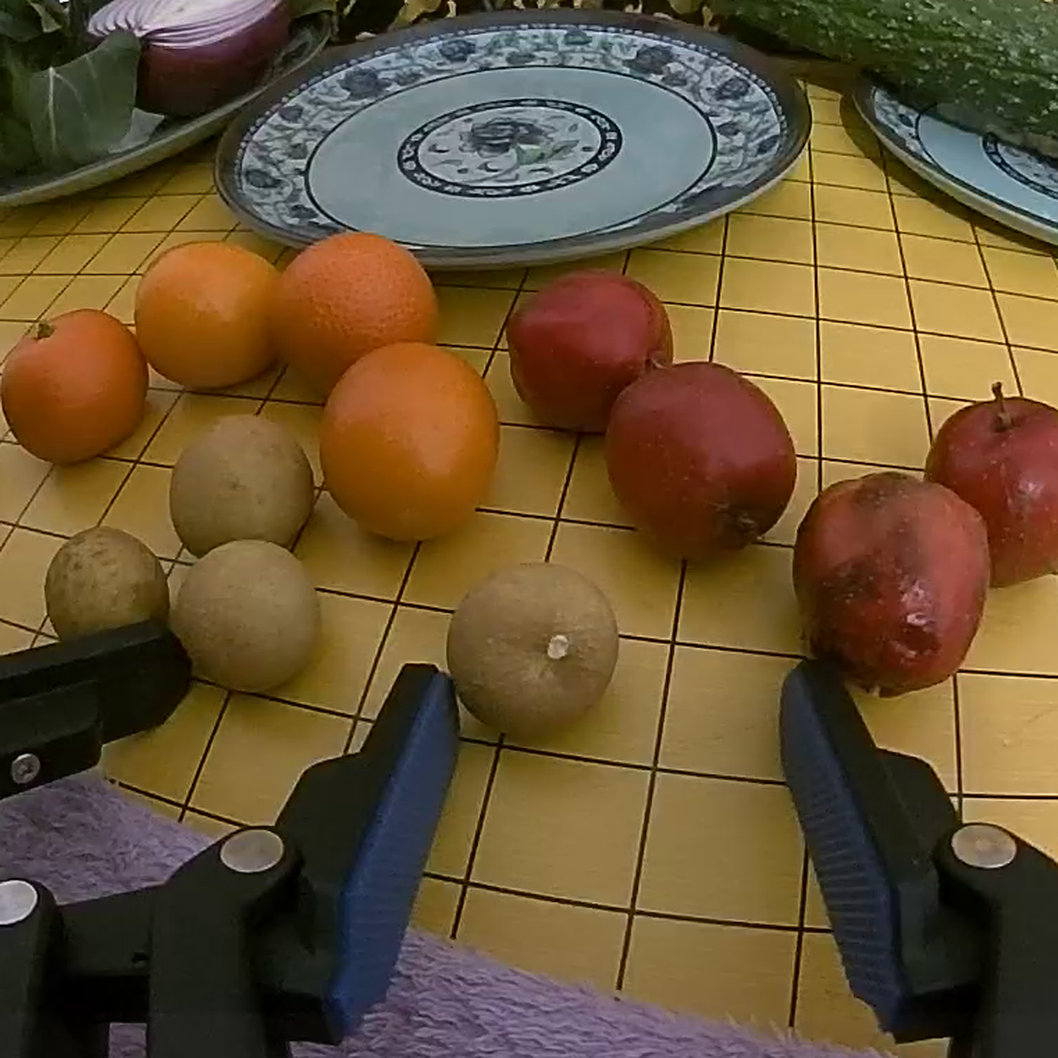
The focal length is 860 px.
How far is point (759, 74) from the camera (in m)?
0.254
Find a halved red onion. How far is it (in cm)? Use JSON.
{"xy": [206, 27], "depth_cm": 23.9}
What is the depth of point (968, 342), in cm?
18.8
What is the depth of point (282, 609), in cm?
12.1
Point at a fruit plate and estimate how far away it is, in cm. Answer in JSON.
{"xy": [492, 139], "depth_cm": 24.6}
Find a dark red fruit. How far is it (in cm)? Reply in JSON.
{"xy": [701, 459], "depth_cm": 13.1}
